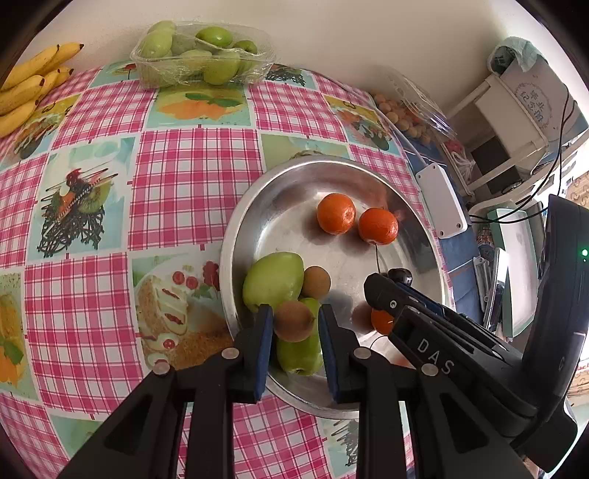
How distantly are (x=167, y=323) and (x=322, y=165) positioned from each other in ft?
0.614

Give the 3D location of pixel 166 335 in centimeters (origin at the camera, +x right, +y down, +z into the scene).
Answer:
(-9.0, 5.9, 13.6)

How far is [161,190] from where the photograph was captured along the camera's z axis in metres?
0.162

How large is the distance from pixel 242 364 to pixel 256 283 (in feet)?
0.234

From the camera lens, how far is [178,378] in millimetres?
65

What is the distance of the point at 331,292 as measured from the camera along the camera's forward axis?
0.648 feet

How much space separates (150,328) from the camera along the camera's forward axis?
0.434ft

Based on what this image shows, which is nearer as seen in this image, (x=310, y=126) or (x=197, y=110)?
(x=197, y=110)

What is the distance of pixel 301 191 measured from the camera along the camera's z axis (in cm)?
20.5

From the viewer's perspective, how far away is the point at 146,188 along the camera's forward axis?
0.514 ft

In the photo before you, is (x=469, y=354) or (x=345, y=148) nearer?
(x=469, y=354)

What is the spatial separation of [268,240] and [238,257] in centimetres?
4.3

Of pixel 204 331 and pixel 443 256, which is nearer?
pixel 204 331

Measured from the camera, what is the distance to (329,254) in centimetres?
20.8

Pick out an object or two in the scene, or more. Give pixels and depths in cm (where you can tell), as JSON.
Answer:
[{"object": "small round brown fruit", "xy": [295, 320], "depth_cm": 12.0}, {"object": "wrapped green fruit tray", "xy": [203, 55]}, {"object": "shiny round metal dish", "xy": [236, 236], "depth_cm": 14.5}]

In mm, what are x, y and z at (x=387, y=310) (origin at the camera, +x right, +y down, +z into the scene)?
(64, 39, 141)

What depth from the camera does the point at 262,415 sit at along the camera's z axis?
0.142m

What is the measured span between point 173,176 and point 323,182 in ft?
0.463
